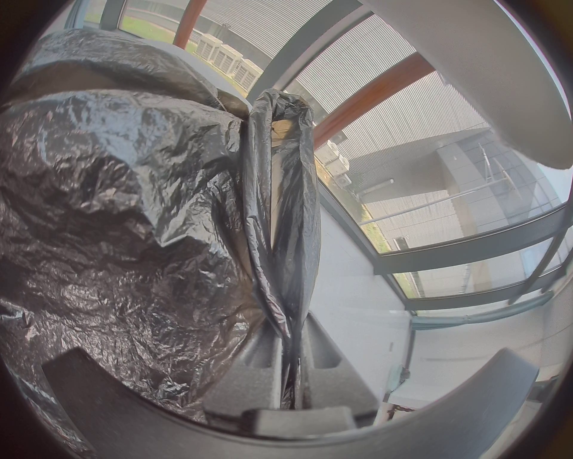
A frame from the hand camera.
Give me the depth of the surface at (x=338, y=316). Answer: The surface at (x=338, y=316) sits about 34.7 inches away.
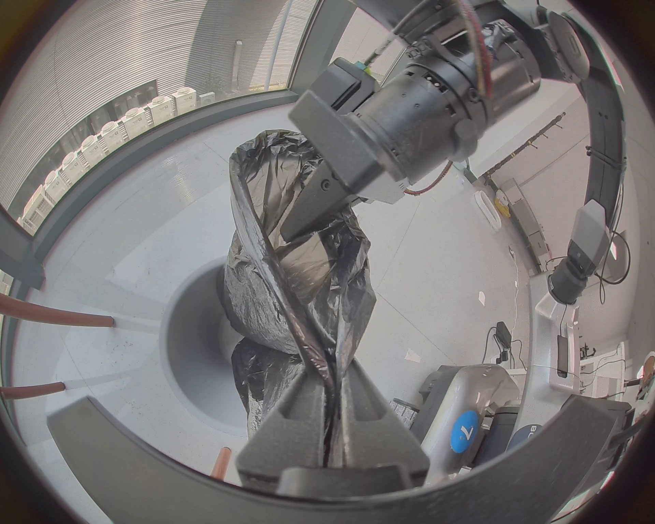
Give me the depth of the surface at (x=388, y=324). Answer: The surface at (x=388, y=324) sits about 21.3 inches away.
